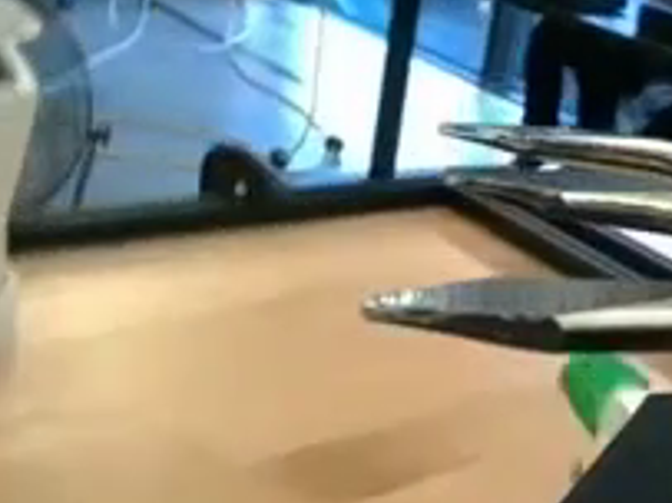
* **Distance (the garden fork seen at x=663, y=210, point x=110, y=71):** 162.5in.
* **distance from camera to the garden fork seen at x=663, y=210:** 3.5in.
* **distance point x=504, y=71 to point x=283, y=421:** 155.1in.
